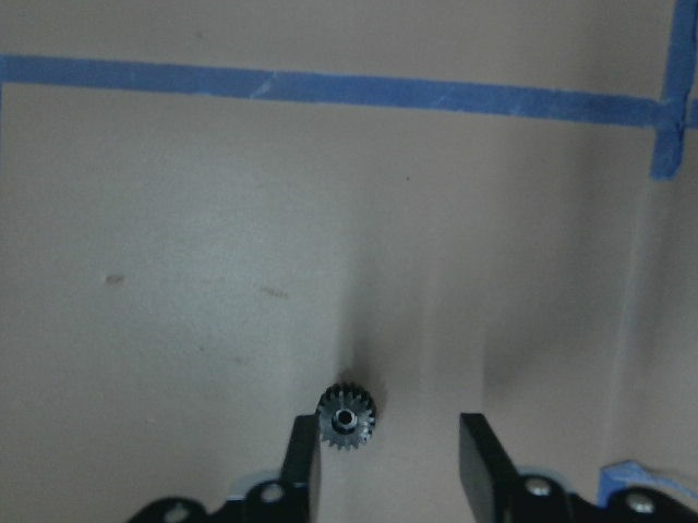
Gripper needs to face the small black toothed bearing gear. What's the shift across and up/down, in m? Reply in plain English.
Slide 0.014m to the left and 0.006m up.

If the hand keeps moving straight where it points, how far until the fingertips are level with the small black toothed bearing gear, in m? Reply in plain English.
0.017m ahead.

